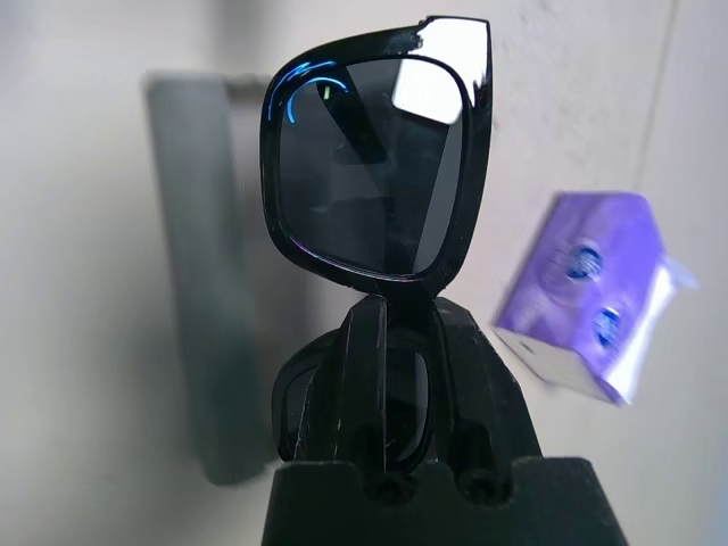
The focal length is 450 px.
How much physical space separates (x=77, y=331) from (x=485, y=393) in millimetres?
138

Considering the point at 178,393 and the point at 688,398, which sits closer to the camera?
the point at 178,393

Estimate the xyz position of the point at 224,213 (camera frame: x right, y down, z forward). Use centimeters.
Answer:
(-5.3, -2.3, 17.9)

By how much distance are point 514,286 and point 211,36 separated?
242 millimetres

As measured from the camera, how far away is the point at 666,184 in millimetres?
474

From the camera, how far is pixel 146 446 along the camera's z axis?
0.173 meters

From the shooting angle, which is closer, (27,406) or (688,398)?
(27,406)

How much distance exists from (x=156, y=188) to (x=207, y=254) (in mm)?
31

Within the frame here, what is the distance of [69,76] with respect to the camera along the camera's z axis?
0.142m

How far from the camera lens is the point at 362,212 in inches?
4.40

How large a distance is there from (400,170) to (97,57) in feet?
0.367

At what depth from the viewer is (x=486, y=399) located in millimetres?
81

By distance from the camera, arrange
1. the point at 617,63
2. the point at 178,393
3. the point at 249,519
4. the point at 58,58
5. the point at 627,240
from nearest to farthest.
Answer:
the point at 58,58, the point at 178,393, the point at 249,519, the point at 627,240, the point at 617,63

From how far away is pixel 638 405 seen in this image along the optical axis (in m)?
0.517

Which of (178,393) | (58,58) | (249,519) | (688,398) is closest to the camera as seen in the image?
(58,58)

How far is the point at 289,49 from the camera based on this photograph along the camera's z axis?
0.620 feet

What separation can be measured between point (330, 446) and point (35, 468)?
133mm

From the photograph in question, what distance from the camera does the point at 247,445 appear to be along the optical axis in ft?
0.664

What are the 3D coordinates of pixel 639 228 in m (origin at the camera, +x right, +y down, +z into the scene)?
(0.186, -0.028, 0.294)

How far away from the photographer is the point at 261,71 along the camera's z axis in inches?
7.18

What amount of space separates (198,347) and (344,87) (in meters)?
0.123

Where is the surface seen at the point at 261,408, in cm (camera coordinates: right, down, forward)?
(-4.3, 6.3, 20.4)

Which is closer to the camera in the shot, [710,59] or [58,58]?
[58,58]
